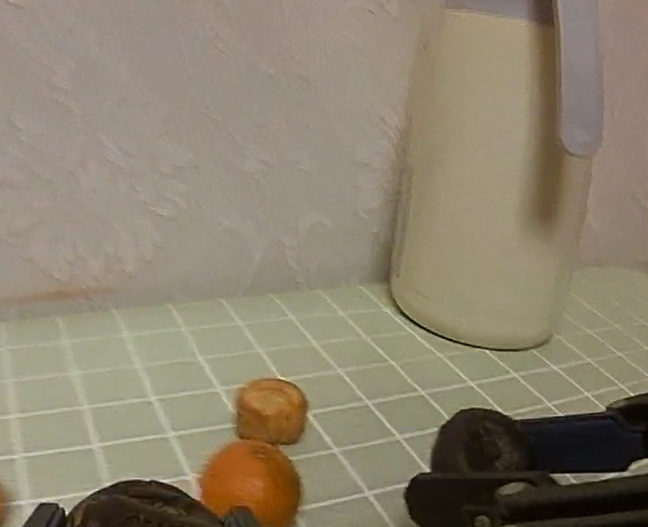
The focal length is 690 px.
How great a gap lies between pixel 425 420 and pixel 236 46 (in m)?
0.271

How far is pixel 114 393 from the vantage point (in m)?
0.357

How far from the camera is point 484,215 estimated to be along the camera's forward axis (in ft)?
1.425

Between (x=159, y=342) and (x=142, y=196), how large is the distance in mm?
106

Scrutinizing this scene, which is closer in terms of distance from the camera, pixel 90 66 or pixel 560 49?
pixel 560 49

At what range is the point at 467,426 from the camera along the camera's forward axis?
0.219m

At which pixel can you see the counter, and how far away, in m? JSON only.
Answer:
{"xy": [72, 379], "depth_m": 0.364}

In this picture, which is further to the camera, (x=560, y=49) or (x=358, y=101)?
(x=358, y=101)

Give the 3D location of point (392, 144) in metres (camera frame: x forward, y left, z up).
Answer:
(0.537, -0.056, 0.094)

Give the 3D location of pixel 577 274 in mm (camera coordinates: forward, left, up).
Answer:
(643, -250, -4)

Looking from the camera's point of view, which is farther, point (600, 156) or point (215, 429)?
point (600, 156)

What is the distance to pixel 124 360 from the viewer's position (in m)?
0.392

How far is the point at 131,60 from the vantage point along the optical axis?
423 millimetres

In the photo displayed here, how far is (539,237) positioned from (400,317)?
119 millimetres

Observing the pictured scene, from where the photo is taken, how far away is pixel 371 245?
0.560 meters

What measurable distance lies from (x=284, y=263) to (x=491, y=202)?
0.174 meters

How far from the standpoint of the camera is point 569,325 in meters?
0.526

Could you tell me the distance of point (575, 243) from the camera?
18.34 inches
